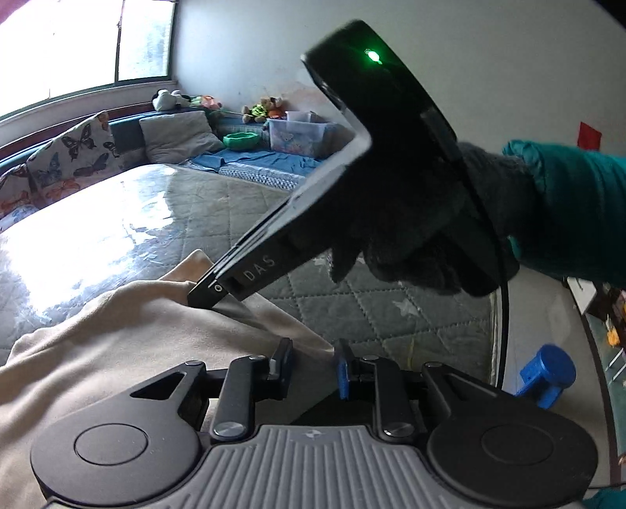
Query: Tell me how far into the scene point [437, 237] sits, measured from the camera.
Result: 13.6 centimeters
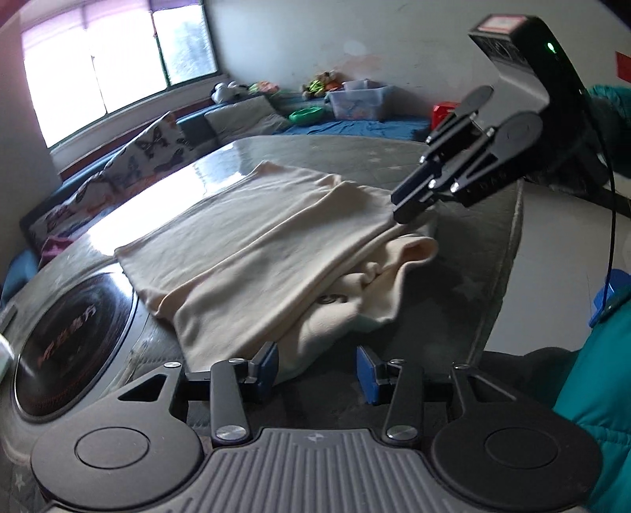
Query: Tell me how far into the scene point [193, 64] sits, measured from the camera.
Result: 233.4 centimeters
